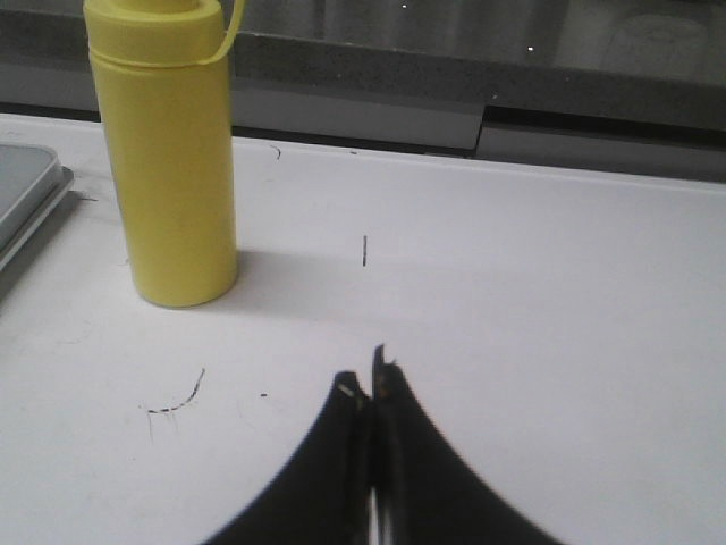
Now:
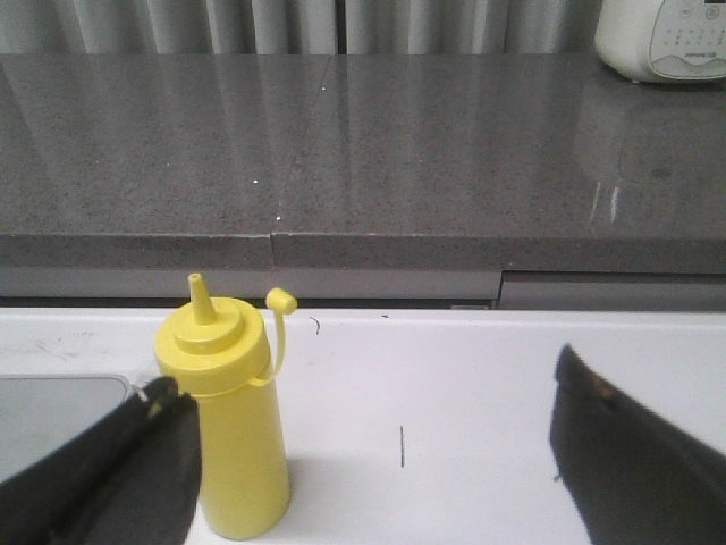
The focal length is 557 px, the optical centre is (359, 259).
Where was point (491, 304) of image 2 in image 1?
[467, 154]
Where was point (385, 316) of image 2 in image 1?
[353, 153]
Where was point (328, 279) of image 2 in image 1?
[294, 104]
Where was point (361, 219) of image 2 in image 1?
[336, 34]
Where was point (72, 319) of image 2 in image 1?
out of view
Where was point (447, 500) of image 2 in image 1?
[411, 294]
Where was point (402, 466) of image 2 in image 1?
[363, 265]
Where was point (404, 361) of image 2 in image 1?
[371, 187]
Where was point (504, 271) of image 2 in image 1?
[486, 110]
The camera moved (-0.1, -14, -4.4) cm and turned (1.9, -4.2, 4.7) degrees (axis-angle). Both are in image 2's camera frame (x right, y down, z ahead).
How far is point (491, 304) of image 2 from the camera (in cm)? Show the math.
Same point in image 1: (467, 154)
Lens distortion: small
With the camera's turn undone = (467, 154) rotated by (-1.9, 4.2, -4.7) degrees = (501, 161)
Shift in y = 161 - 304 = -143 px
Pixels from centre = 161 - 259 = -98 px
Depth = (focal length * move down - pixels from centre * move ahead) / shift = (557 * (-14) - (-98) * (-4.4)) / (-143) = (-7798 - 431.2) / (-143) = -8229.2 / (-143) = 57.5 cm
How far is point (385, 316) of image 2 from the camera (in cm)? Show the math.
Same point in image 1: (353, 153)
Lens distortion: small
With the camera's turn undone = (353, 153) rotated by (-1.9, 4.2, -4.7) degrees = (386, 171)
Shift in y = 171 - 316 = -145 px
Pixels from centre = 171 - 259 = -88 px
Depth = (focal length * move down - pixels from centre * move ahead) / shift = (557 * (-14) - (-88) * (-4.4)) / (-145) = (-7798 - 387.2) / (-145) = -8185.2 / (-145) = 56.4 cm
